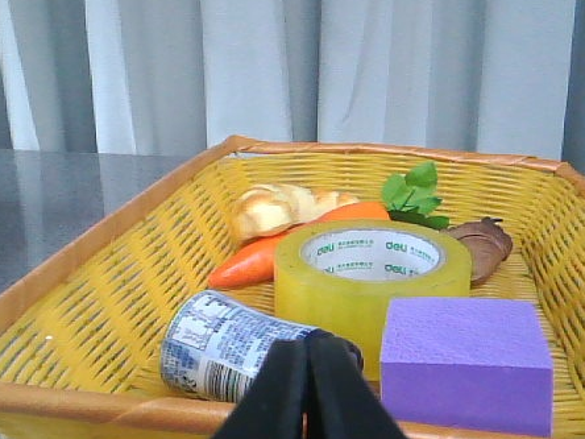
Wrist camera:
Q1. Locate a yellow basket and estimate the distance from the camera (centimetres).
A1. x=61, y=310, 30 cm

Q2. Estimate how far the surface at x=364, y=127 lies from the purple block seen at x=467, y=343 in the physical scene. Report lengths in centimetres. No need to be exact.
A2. Between the purple block seen at x=467, y=343 and the surface at x=364, y=127, the distance is 52 cm.

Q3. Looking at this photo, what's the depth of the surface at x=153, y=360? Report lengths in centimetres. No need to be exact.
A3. The z-distance from the camera to the surface at x=153, y=360 is 35 cm.

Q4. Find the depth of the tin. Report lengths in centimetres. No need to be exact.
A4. From where the picture was taken, the tin is about 29 cm away.

